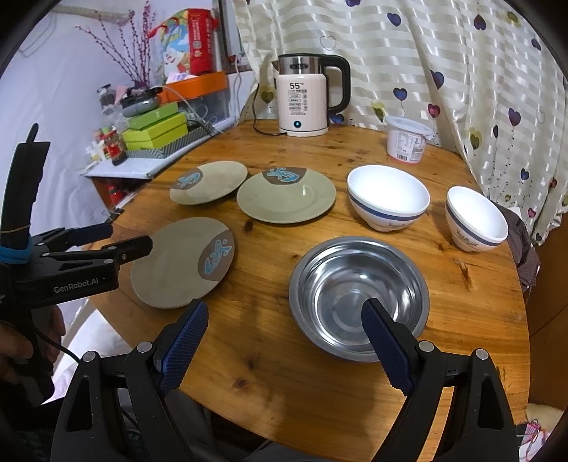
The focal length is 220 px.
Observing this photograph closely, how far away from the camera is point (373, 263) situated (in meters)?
0.22

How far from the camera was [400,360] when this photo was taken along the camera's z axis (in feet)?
0.21

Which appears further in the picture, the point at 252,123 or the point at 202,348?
the point at 252,123

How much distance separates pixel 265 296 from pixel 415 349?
0.18 metres

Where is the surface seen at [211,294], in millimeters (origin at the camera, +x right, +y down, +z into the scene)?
(-80, 59, 231)

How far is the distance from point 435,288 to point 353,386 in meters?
0.15

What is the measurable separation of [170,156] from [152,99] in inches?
8.93

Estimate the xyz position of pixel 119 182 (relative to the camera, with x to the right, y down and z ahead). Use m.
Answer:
(-0.860, -0.310, 0.880)

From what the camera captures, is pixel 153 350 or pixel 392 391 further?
pixel 392 391

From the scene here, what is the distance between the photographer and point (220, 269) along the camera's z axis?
0.24m

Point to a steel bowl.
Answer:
[359,299]

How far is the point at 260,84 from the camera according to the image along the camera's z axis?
59.6 cm

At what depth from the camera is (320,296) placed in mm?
204

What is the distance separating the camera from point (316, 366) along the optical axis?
0.17 m

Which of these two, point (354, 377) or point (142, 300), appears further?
point (142, 300)

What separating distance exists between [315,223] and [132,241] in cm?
22.7

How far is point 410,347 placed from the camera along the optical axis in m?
0.07

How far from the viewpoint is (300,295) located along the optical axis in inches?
7.25
